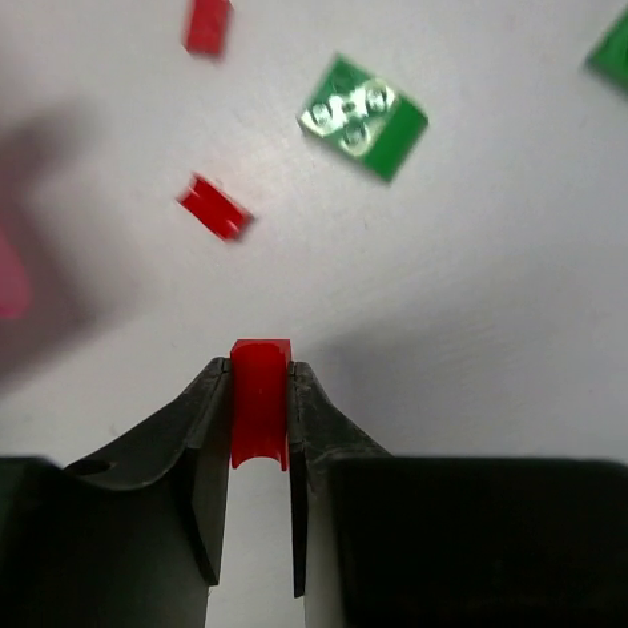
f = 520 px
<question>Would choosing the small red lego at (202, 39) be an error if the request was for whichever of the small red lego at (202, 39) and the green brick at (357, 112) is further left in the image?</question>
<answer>No.</answer>
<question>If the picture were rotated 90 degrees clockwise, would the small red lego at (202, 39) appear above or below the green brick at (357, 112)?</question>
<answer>Above.</answer>
